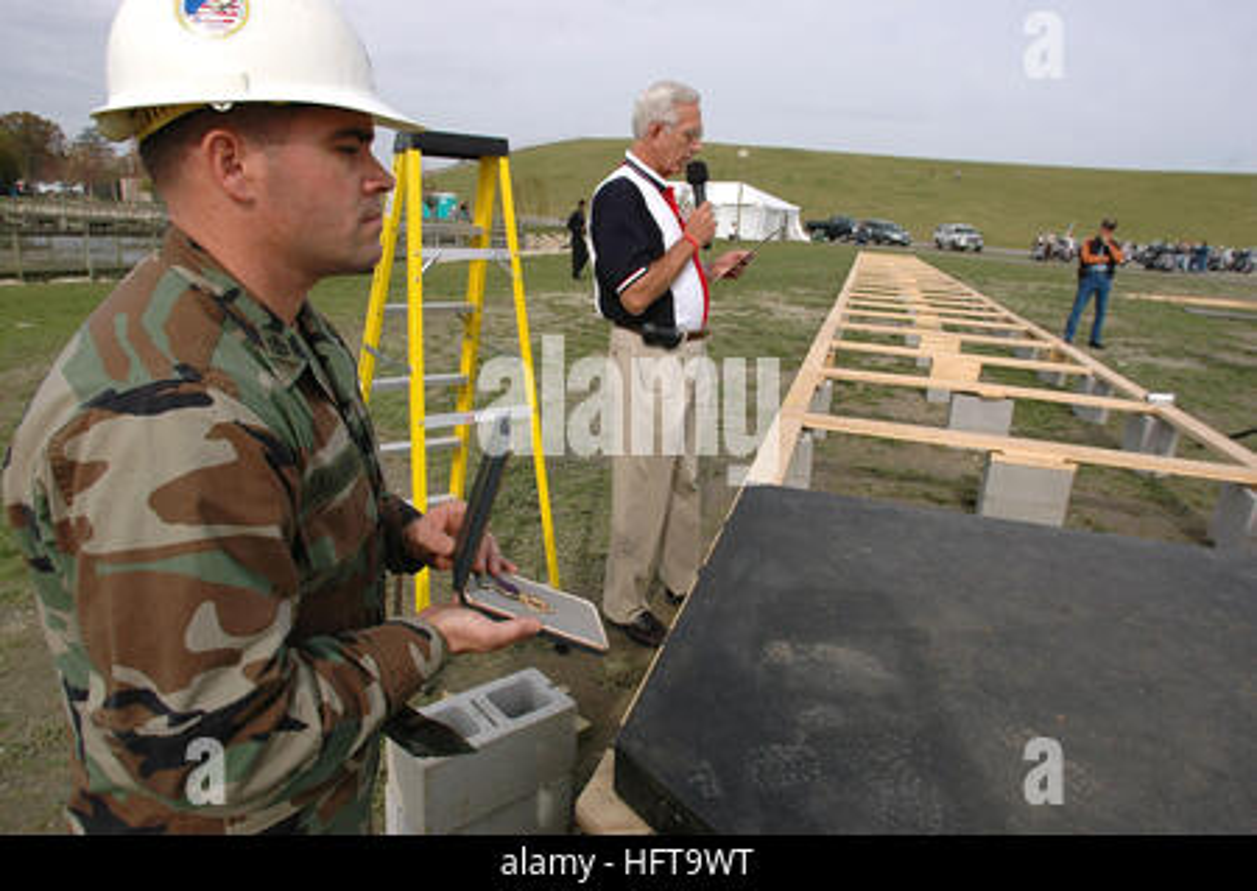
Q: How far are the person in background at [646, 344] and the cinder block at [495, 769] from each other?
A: about 1.36 metres
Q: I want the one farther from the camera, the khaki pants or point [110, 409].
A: the khaki pants
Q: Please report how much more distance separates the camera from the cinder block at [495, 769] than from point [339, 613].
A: about 0.42 metres
